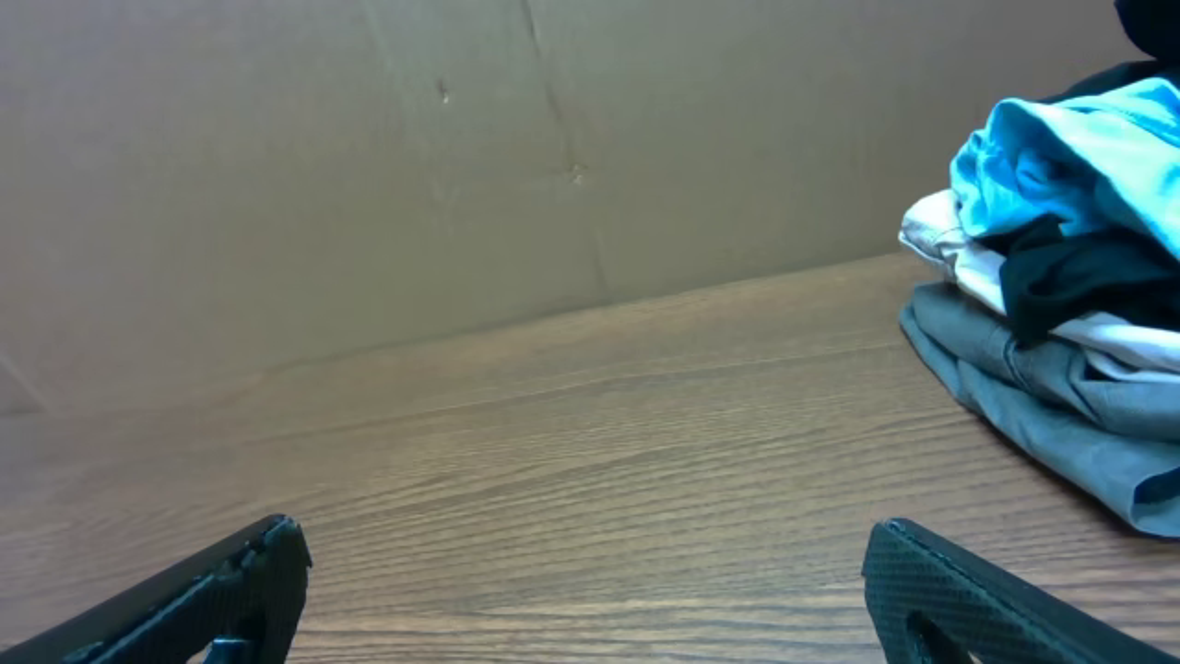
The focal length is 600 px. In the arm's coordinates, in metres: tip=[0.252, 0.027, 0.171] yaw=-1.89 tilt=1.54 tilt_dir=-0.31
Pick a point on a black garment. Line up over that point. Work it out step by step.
Black garment: pixel (1083, 277)
Spot straight below the gripper: below the picture
Error right in the picture: about 0.222 m
Error up in the picture: about 0.197 m
Picture right, in the arm's axes = (cos(yaw), sin(yaw)) = (cos(-1.89), sin(-1.89)) = (-0.314, -0.949)
Picture up, in the arm's axes = (-sin(yaw), cos(yaw)) = (0.949, -0.314)
Move = error right * picture right + error up * picture up = 0.222 * (-0.314, -0.949) + 0.197 * (0.949, -0.314) = (0.117, -0.273) m
Goal = tip + move = (0.252, 0.027) + (0.117, -0.273) = (0.369, -0.246) m
Length of the move = sqrt(0.117^2 + (-0.273)^2) = 0.297 m
Already lined up (within 0.02 m)? 0.297 >= 0.02, so no
